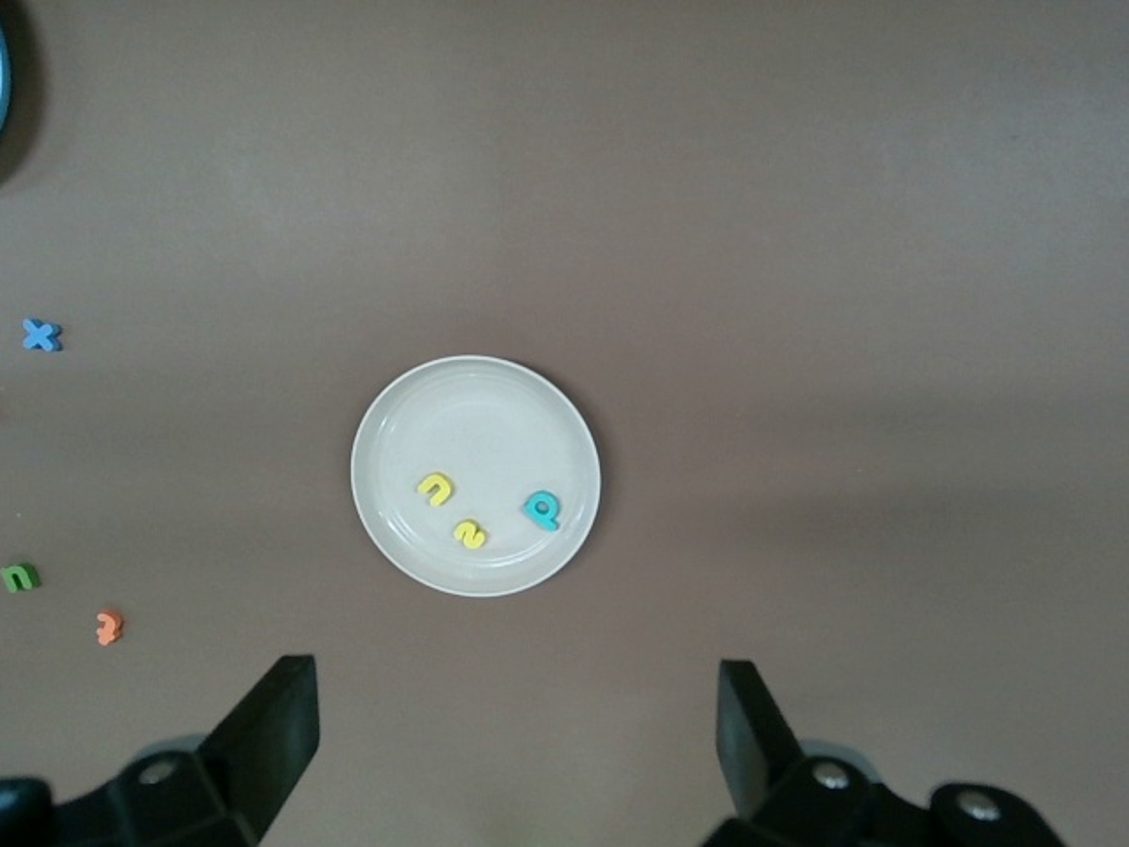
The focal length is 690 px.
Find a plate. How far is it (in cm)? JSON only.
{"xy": [477, 463], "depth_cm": 55.6}
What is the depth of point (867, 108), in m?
0.487
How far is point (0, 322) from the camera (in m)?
0.557
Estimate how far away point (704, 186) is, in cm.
50.5
